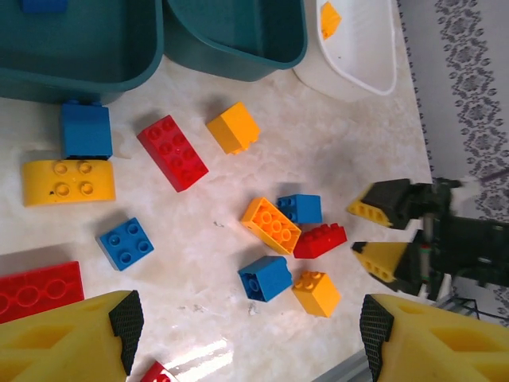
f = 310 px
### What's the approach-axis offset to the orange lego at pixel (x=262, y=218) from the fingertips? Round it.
22 centimeters

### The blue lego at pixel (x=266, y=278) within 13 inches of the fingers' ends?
Yes

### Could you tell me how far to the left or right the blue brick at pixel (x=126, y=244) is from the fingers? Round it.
Left: 10 centimeters

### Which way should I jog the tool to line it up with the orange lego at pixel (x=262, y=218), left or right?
Right

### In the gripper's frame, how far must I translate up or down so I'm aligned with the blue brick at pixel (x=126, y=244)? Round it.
Down: 7 centimeters

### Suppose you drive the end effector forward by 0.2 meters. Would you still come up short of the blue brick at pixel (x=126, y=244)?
No

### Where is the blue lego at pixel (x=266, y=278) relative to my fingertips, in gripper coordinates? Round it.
Right: 1 centimeter, down: 13 centimeters and forward: 17 centimeters

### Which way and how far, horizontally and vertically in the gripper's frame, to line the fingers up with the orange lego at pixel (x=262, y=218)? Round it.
Right: 1 centimeter, then down: 10 centimeters

